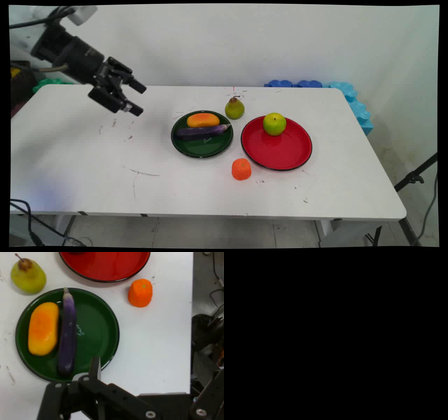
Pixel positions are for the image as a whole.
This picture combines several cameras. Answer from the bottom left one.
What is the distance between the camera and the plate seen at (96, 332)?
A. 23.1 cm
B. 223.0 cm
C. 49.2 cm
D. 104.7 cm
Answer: C
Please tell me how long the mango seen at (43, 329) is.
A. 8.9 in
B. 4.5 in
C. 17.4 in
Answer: B
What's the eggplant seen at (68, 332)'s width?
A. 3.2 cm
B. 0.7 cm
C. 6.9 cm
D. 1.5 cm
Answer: A
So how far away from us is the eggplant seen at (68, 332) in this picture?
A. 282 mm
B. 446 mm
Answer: B
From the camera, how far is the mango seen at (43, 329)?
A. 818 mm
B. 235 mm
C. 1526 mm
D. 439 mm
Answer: D
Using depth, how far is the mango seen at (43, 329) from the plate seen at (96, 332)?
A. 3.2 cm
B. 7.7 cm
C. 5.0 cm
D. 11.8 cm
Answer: D
